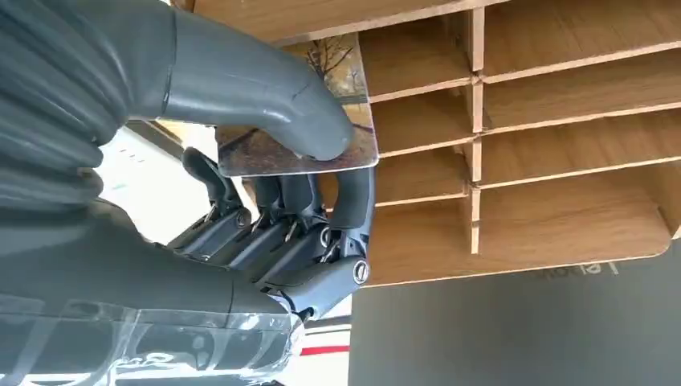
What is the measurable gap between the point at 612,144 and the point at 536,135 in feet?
0.106

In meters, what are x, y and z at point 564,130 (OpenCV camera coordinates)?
(0.108, -0.032, 0.167)

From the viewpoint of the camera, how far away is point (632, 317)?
21.9 centimetres

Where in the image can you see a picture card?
(355,118)

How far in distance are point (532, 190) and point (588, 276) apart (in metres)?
0.083

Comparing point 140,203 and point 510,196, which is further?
point 140,203

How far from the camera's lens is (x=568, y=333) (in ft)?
0.745

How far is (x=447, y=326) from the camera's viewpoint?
10.01 inches

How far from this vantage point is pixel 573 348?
22.2 cm

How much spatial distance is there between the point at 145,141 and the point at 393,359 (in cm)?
24.8

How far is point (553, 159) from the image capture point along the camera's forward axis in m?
0.164

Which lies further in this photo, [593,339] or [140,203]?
[140,203]

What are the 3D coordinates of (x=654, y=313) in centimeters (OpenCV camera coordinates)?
(19.7, 7.4, 21.7)

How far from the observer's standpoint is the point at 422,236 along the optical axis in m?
0.223

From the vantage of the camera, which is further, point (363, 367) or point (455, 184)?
point (363, 367)

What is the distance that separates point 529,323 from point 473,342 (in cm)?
4.0

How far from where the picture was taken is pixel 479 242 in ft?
0.679

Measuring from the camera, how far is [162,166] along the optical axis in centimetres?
28.5
